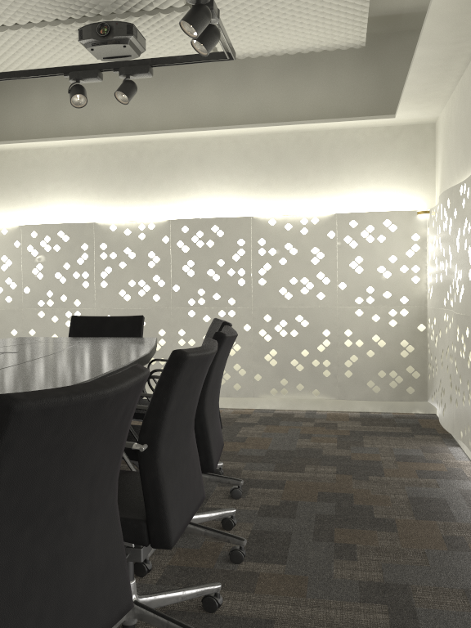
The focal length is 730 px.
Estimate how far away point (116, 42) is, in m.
4.112
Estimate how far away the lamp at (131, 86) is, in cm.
383.9
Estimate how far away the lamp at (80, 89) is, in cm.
389.8
